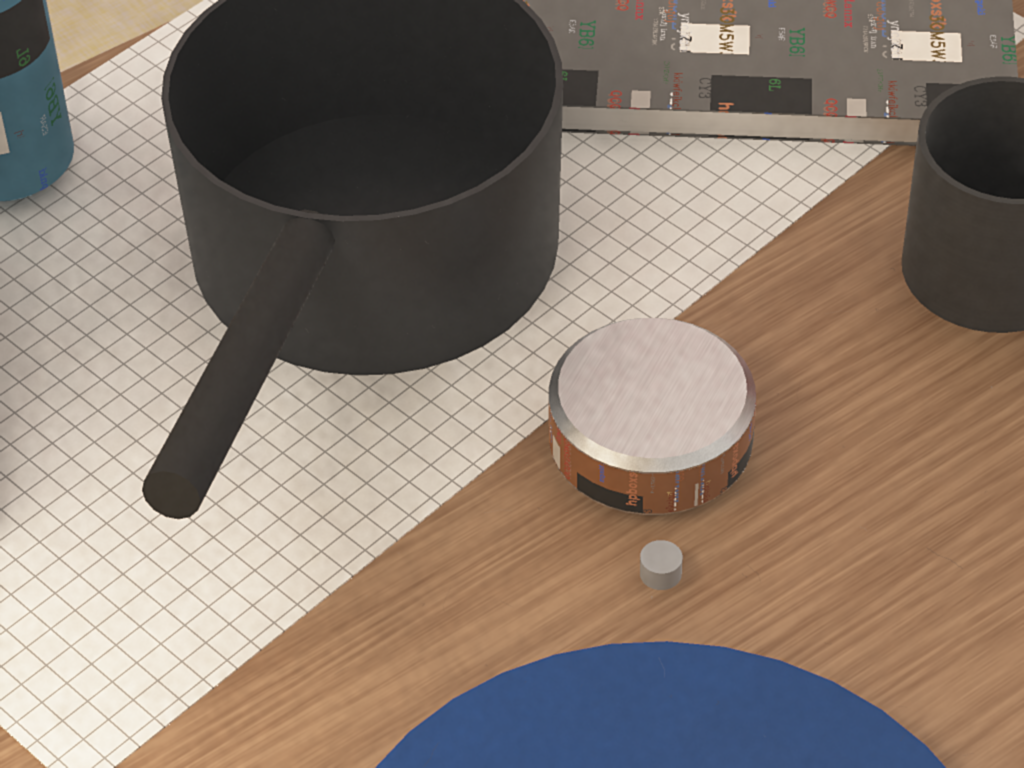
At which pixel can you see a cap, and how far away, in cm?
(661, 565), 104.5 cm

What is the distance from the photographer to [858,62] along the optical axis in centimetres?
123.3

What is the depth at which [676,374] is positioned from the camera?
3.542 ft

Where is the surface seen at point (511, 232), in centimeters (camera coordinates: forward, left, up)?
(110.3, 0.0, 6.3)

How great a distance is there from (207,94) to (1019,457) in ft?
1.271

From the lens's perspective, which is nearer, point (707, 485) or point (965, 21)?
point (707, 485)

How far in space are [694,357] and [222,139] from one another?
0.831 feet

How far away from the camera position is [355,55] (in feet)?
3.967

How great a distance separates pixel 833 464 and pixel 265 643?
0.247 metres

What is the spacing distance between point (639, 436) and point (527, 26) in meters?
0.203

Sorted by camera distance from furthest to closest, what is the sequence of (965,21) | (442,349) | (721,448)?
(965,21), (442,349), (721,448)

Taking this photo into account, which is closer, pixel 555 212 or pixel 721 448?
pixel 721 448

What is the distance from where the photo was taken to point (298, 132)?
4.028 feet

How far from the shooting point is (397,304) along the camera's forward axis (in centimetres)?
109.8

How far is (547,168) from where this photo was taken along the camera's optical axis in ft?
3.634

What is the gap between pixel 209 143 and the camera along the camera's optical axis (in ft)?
3.884

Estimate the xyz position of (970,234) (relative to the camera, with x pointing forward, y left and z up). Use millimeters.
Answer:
(1104, -192, 63)

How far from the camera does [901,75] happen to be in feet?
4.025
